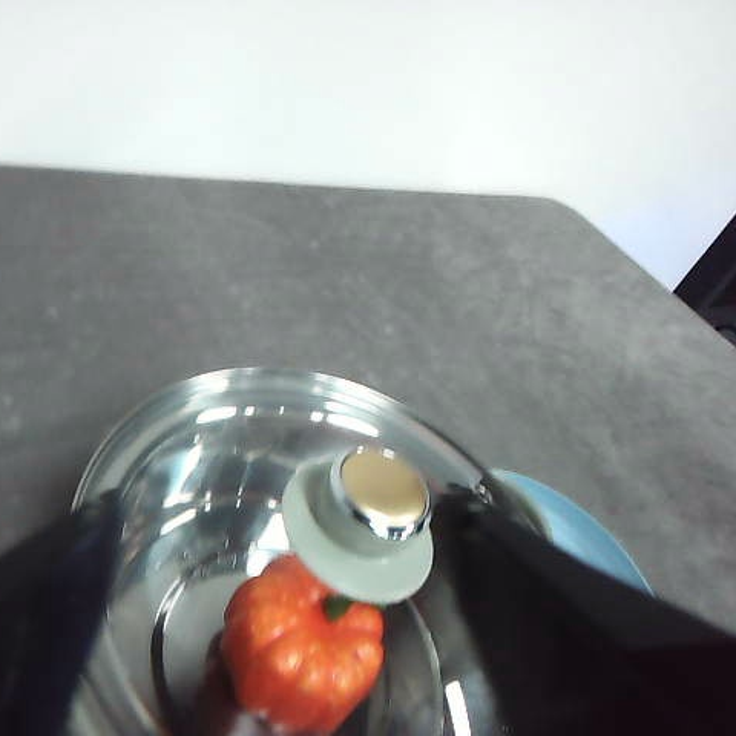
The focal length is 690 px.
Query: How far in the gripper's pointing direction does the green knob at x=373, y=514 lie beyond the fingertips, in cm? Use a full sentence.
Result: The fingertips would draw even with the green knob at x=373, y=514 after a forward move of 11.8 centimeters.
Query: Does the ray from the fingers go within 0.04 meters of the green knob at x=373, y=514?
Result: No.
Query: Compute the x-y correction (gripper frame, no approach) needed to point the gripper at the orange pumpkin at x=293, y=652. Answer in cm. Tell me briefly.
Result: Move 0.5 centimeters to the right and 15.6 centimeters down.
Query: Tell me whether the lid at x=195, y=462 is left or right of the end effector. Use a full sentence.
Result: From the hand's current position, the lid at x=195, y=462 is to the left.
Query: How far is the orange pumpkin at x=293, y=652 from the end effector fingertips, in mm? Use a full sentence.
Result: The straight-line distance between the gripper tips and the orange pumpkin at x=293, y=652 is 205 millimeters.
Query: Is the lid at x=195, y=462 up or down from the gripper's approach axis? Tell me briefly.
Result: The gripper should go down.
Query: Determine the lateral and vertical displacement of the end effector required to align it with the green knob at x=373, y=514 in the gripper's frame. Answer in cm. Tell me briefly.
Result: Move 3.5 centimeters to the right and 7.5 centimeters down.
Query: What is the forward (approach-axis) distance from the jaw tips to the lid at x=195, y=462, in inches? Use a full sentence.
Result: For the fingertips to be even with the lid at x=195, y=462, the arm must advance 8.5 inches.
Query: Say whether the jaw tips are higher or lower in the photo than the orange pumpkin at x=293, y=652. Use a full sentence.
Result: In the photo, the jaw tips appear higher than the orange pumpkin at x=293, y=652.
